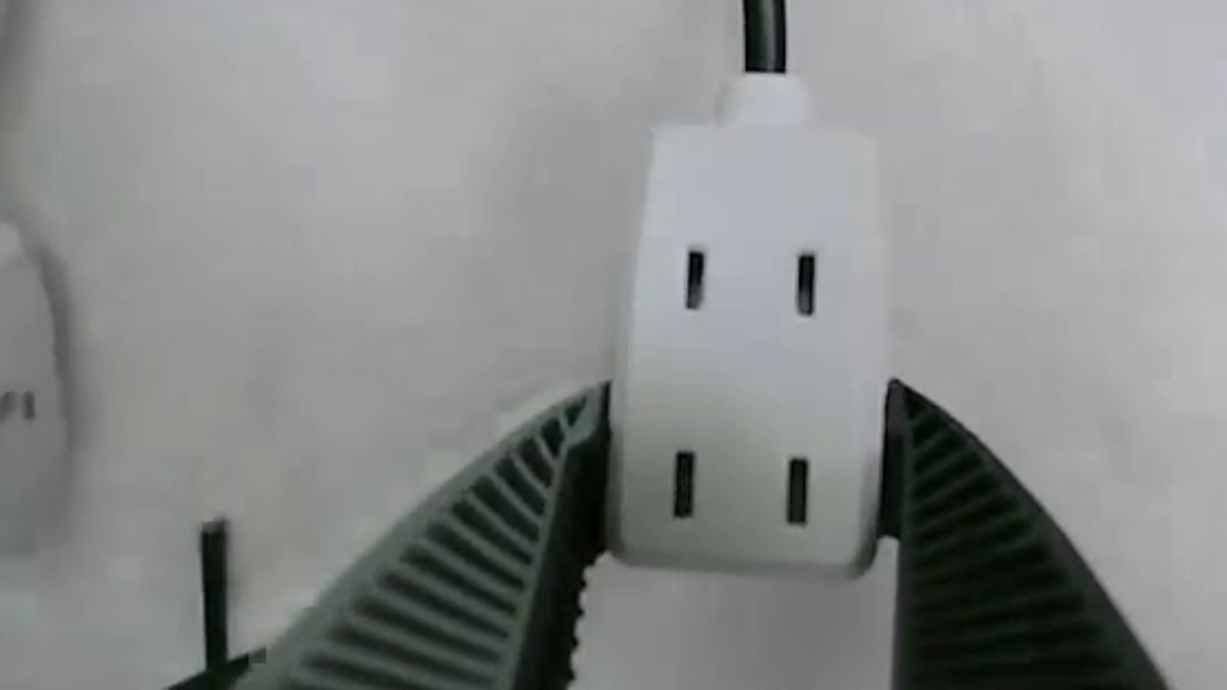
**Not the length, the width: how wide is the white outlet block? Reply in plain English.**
0.030 m, roughly.

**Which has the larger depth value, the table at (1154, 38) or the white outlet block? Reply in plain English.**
The table.

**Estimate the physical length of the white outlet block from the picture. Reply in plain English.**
Roughly 0.058 m.

